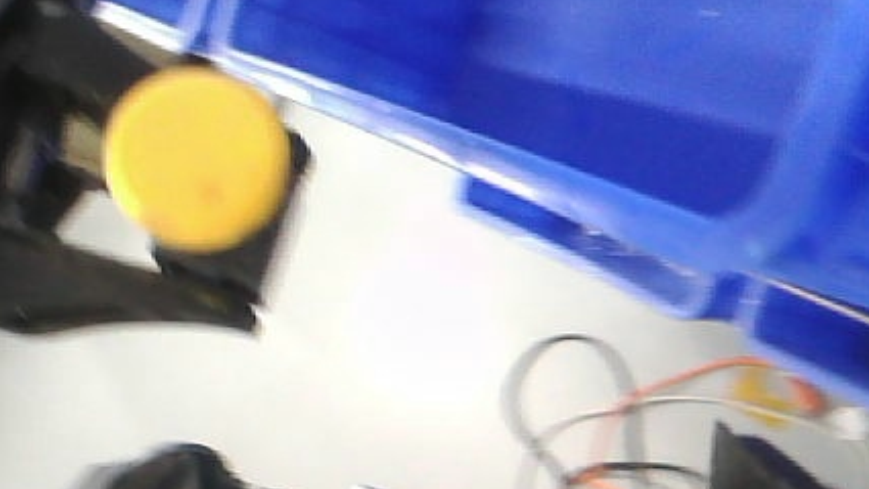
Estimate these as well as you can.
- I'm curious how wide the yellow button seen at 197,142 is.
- I'd put it at 3.9 cm.
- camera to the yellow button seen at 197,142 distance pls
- 21.0 cm or so.
